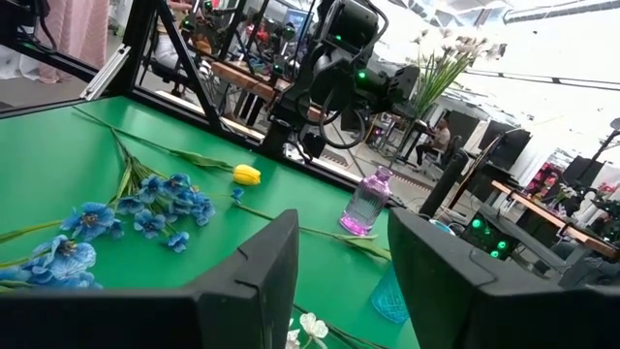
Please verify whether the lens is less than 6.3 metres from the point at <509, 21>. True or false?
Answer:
True.
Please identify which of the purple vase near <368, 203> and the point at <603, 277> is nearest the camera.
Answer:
purple vase near <368, 203>
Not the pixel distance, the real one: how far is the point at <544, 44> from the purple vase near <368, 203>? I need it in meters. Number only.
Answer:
5.25
